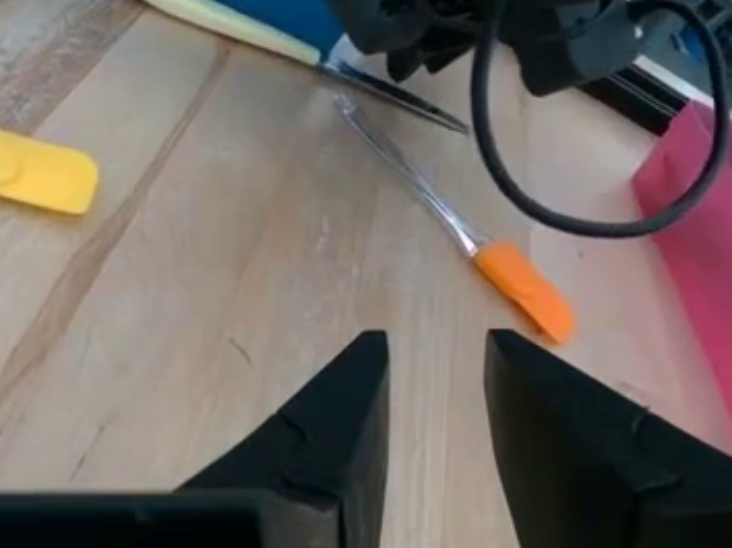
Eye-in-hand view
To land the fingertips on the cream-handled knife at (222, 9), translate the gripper 8.8 cm to the left, 4.7 cm up and 27.2 cm forward.
